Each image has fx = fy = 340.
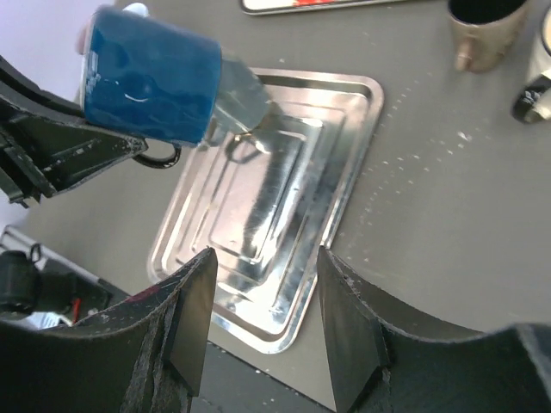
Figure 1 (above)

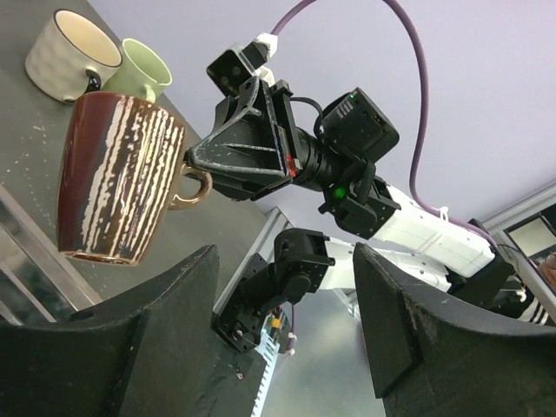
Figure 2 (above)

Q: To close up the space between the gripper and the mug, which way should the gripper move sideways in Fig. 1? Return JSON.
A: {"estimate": "right"}
